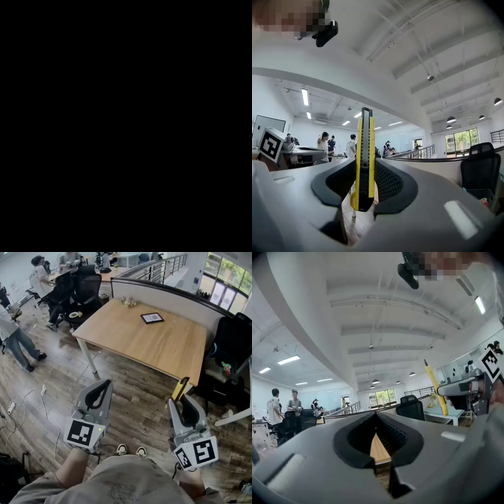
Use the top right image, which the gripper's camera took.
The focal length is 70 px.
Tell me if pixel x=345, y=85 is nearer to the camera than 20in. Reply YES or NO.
NO
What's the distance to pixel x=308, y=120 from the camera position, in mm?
About 4548mm from the camera.
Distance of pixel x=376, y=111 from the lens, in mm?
5360mm.
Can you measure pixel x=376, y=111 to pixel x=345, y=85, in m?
~4.302m
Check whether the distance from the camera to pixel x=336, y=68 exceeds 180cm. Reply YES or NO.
NO
